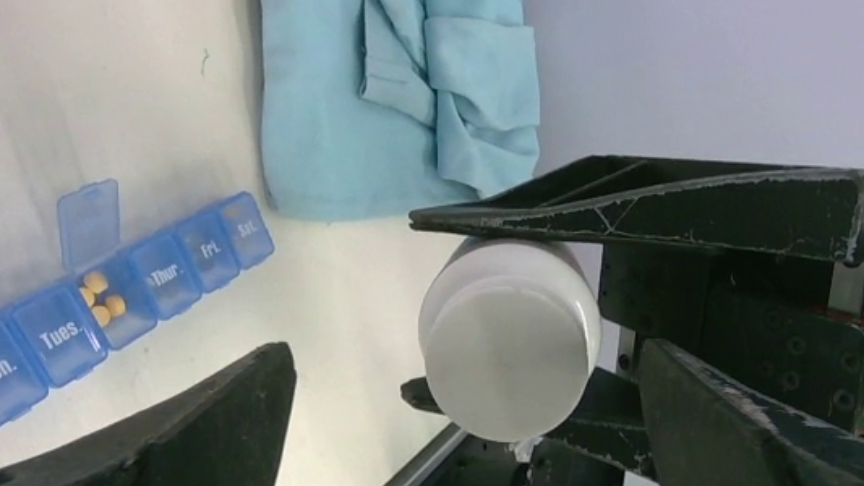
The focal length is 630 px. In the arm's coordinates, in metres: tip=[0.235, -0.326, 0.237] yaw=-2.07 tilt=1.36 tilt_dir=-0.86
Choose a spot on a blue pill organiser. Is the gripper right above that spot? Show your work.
Blue pill organiser: pixel (51, 337)
Where the gripper would land: (463, 354)
Offset right in the image: about 0.003 m
Offset up in the image: about 0.023 m
Image right, in the arm's axes = (cos(yaw), sin(yaw)) = (cos(-2.07), sin(-2.07)) = (-0.479, -0.878)
Image up, in the arm's axes = (-sin(yaw), cos(yaw)) = (0.878, -0.479)
Move = offset right * image right + offset up * image up = 0.003 * (-0.479, -0.878) + 0.023 * (0.878, -0.479) = (0.019, -0.014) m
Target = tip + move = (0.235, -0.326) + (0.019, -0.014) = (0.254, -0.340) m
Distance to move = sqrt(0.019^2 + (-0.014)^2) = 0.024 m
Lined up (within 0.02 m)? 0.024 >= 0.02, so no
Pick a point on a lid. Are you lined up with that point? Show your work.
Lid: pixel (86, 213)
Where the gripper would land: (463, 354)
Offset right in the image: about 0.000 m
Offset up in the image: about 0.073 m
Image right, in the arm's axes = (cos(yaw), sin(yaw)) = (cos(-2.07), sin(-2.07)) = (-0.479, -0.878)
Image up, in the arm's axes = (-sin(yaw), cos(yaw)) = (0.878, -0.479)
Move = offset right * image right + offset up * image up = 0.000 * (-0.479, -0.878) + 0.073 * (0.878, -0.479) = (0.064, -0.035) m
Target = tip + move = (0.235, -0.326) + (0.064, -0.035) = (0.299, -0.361) m
Distance to move = sqrt(0.064^2 + (-0.035)^2) = 0.073 m
Lined up (within 0.02 m)? 0.073 >= 0.02, so no
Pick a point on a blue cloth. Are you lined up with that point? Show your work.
Blue cloth: pixel (401, 102)
Where the gripper would land: (463, 354)
Offset right in the image: about 0.235 m (measured in the arm's xy plane; from this camera angle, the point appears left of the landing spot)
Offset up in the image: about 0.249 m
Image right, in the arm's axes = (cos(yaw), sin(yaw)) = (cos(-2.07), sin(-2.07)) = (-0.479, -0.878)
Image up, in the arm's axes = (-sin(yaw), cos(yaw)) = (0.878, -0.479)
Move = offset right * image right + offset up * image up = 0.235 * (-0.479, -0.878) + 0.249 * (0.878, -0.479) = (0.106, -0.326) m
Target = tip + move = (0.235, -0.326) + (0.106, -0.326) = (0.341, -0.652) m
Distance to move = sqrt(0.106^2 + (-0.326)^2) = 0.343 m
Lined up (within 0.02 m)? 0.343 >= 0.02, so no
